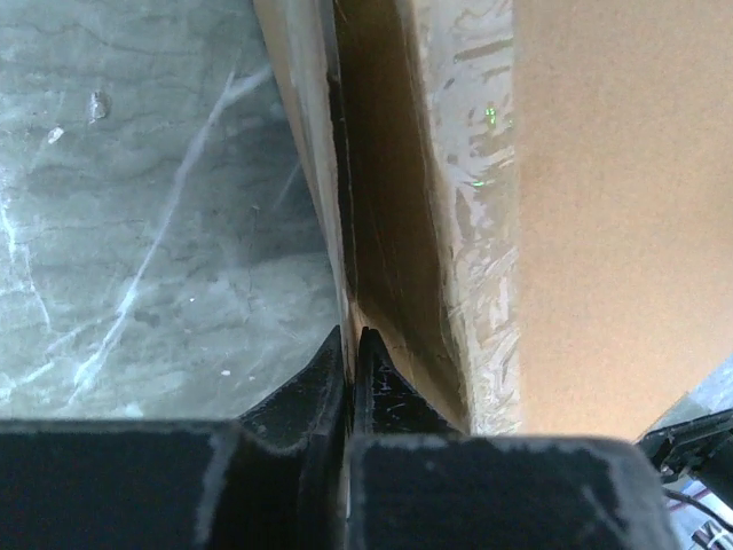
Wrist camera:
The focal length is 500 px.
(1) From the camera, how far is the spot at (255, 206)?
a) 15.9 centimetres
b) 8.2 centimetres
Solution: a) 15.9 centimetres
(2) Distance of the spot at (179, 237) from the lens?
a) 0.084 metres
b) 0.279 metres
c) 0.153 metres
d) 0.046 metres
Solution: c) 0.153 metres
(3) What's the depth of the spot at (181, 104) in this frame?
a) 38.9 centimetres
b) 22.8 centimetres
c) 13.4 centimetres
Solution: c) 13.4 centimetres
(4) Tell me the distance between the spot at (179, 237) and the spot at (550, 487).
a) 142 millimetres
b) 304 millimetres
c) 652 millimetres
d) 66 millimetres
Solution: a) 142 millimetres
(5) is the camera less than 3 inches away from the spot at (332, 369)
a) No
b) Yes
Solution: a) No
